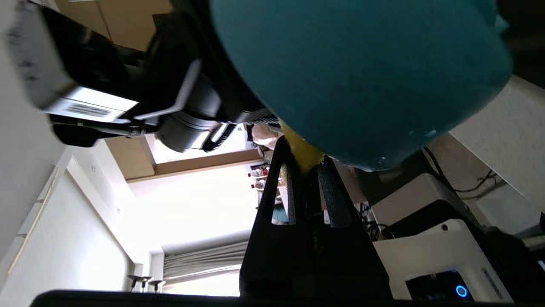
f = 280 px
Taking the spot at (142,144) as the reference, the spot at (221,277) is farther away by 3 ft.
In this image, the depth of the spot at (115,270) is roughly 11 ft.
Of the two, the spot at (96,196) and the spot at (130,176), the farther is the spot at (130,176).
The camera sees the spot at (101,245) at a depth of 10 ft.
The depth of the spot at (116,180) is 11 ft.
The segment joining the spot at (101,245) and the spot at (142,144) has a length of 4 ft.
